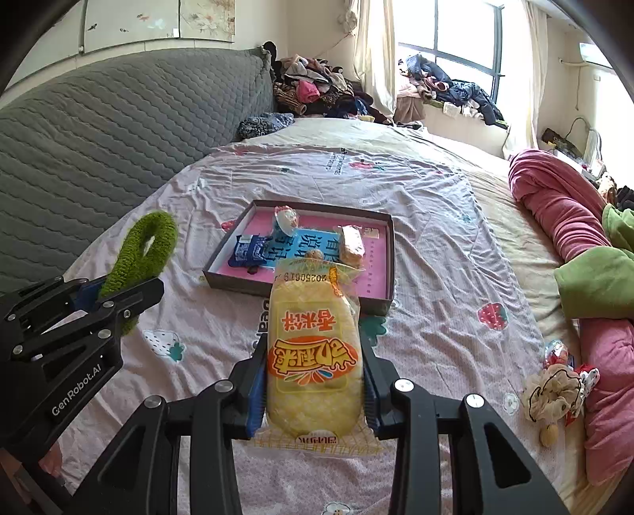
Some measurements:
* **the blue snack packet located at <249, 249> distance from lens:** 16.4 inches
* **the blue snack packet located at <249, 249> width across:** 2.2 inches
